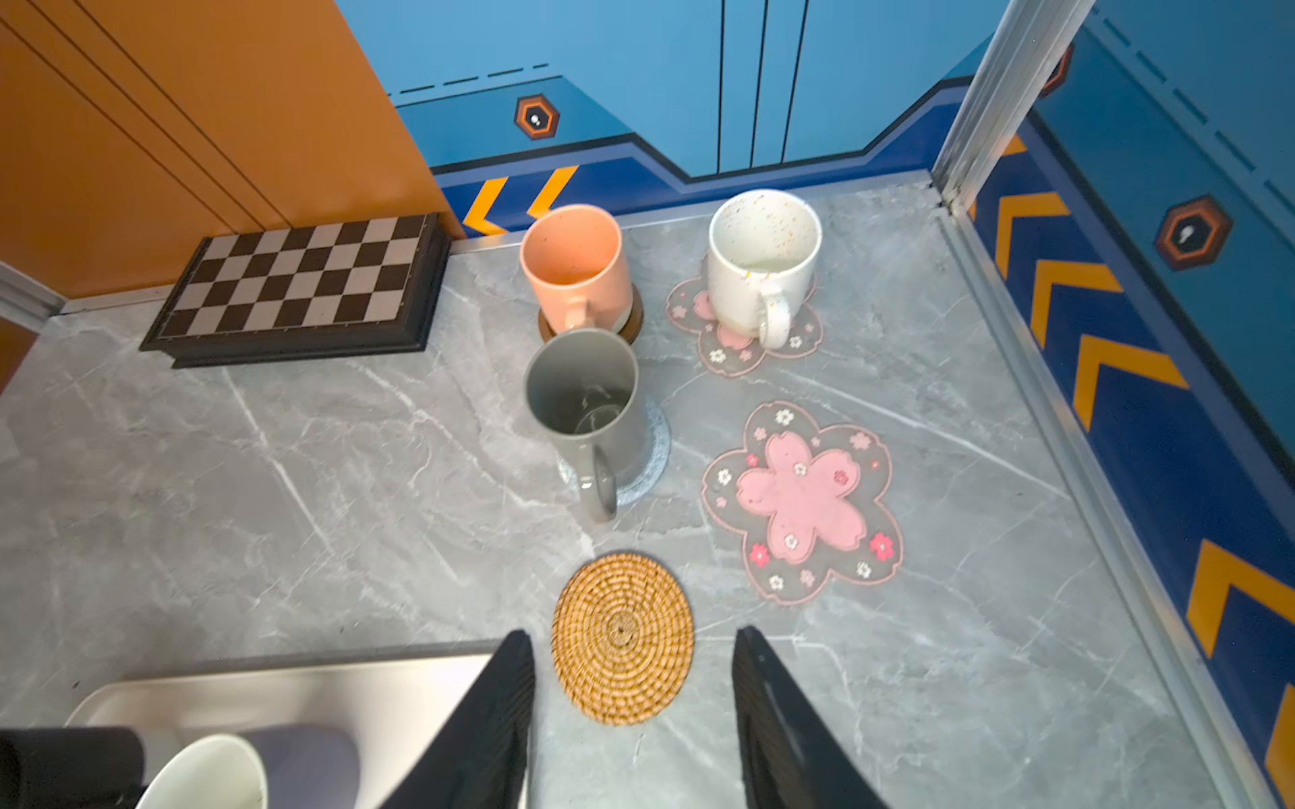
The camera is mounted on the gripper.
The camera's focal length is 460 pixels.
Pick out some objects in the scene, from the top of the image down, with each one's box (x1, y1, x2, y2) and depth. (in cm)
white mug: [707, 189, 822, 349]; 43.5 cm
orange mug: [520, 204, 633, 334]; 44.6 cm
checkered chess board box: [141, 214, 450, 367]; 49.3 cm
pink flower coaster: [666, 277, 823, 378]; 43.8 cm
gray mug: [525, 328, 652, 522]; 36.4 cm
light blue round coaster: [558, 397, 671, 512]; 38.7 cm
pink flower coaster: [702, 401, 903, 605]; 36.8 cm
woven round coaster: [552, 553, 694, 725]; 34.2 cm
white tray: [67, 654, 491, 809]; 33.9 cm

